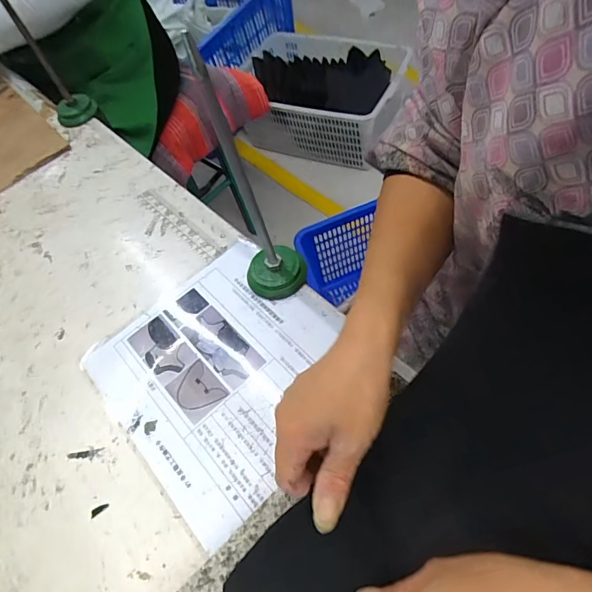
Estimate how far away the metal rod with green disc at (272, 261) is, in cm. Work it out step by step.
Edges: (182, 37), (305, 283)
True size: about 22.3 cm
Size in the image = sqrt((305 - 182)^2 + (283 - 37)^2) = 275 px
Focal length: about 430 px
Depth = focal length * true size / size in the image = 430 * 22.3 / 275 = 34.9 cm
